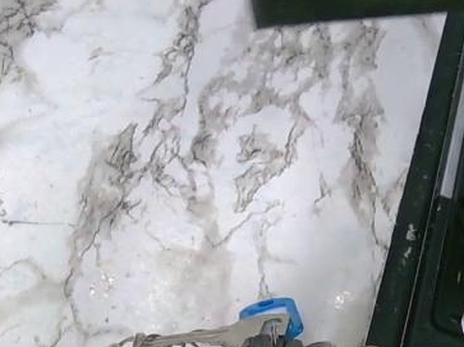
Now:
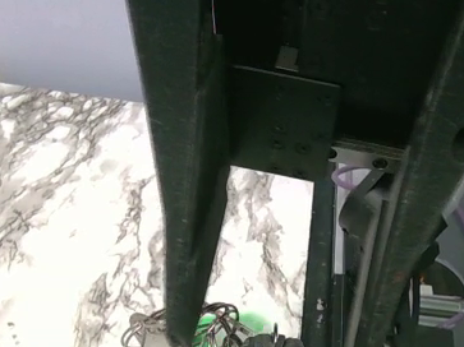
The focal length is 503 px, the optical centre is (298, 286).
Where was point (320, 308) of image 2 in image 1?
[410, 237]
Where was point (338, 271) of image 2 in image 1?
[446, 192]
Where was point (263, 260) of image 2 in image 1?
[352, 155]
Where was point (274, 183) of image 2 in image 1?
[383, 43]
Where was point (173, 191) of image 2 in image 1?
moved
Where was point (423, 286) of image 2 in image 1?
out of view
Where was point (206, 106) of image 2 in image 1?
moved
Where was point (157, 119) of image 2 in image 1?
moved
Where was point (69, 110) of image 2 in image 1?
out of view
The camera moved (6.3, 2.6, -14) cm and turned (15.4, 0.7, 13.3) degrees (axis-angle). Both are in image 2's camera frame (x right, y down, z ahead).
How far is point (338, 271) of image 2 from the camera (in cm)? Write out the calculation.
In image 1: (446, 192)
Lens distortion: small
Corrected for the turn = (446, 192) rotated by (-15.4, -0.7, -13.3) degrees = (427, 297)
Disparity in x = 427 - 338 = 89 px
Pixels from centre = 427 - 298 = 129 px
Depth = (focal length * move right - pixels from centre * move ahead) / disparity = (503 * 6.3 - 129 * (-14)) / 89 = (3168.9 - (-1806)) / 89 = 4974.9 / 89 = 55.9 cm
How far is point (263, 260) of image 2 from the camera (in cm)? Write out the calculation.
In image 1: (352, 155)
Lens distortion: small
Corrected for the turn = (352, 155) rotated by (-15.4, -0.7, -13.3) degrees = (329, 284)
Disparity in x = 329 - 263 = 66 px
Pixels from centre = 329 - 298 = 31 px
Depth = (focal length * move right - pixels from centre * move ahead) / disparity = (503 * 6.3 - 31 * (-14)) / 66 = (3168.9 - (-434)) / 66 = 3602.9 / 66 = 54.6 cm
